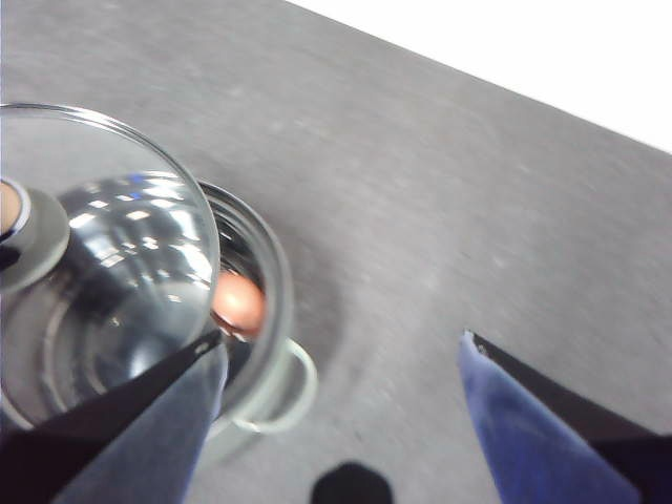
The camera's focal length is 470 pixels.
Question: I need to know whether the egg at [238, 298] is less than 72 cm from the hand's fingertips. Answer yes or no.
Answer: yes

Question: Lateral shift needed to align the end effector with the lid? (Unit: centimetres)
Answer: left by 21.0

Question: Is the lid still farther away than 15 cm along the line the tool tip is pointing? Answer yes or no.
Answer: yes

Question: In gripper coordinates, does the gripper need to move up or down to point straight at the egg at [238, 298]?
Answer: down

